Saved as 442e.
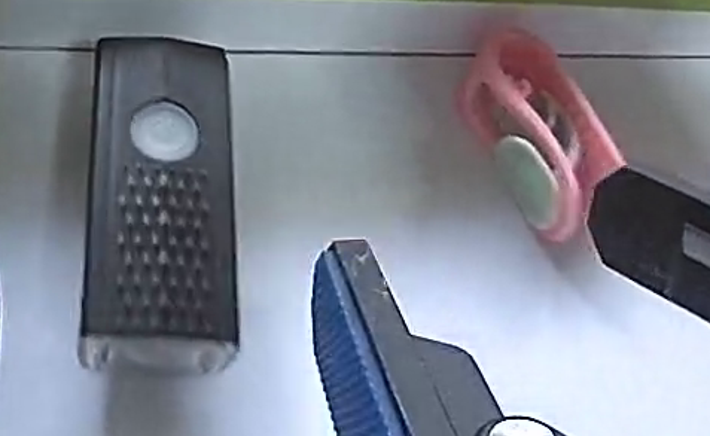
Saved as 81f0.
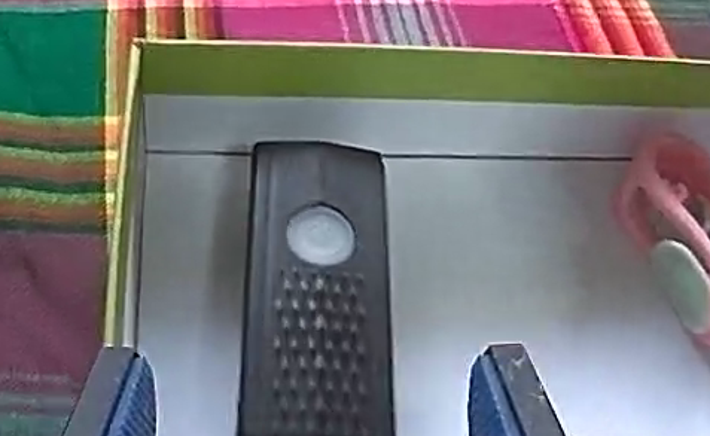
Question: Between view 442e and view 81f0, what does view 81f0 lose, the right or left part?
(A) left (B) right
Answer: (B)

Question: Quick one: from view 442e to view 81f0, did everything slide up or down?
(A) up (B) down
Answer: (B)

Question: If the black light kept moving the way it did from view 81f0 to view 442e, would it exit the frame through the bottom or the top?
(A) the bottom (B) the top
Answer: (B)

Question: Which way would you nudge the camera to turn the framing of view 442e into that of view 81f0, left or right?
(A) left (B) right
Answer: (A)

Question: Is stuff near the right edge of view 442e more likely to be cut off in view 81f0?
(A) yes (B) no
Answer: (A)

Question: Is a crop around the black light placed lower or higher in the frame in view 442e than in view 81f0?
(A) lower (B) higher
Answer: (B)

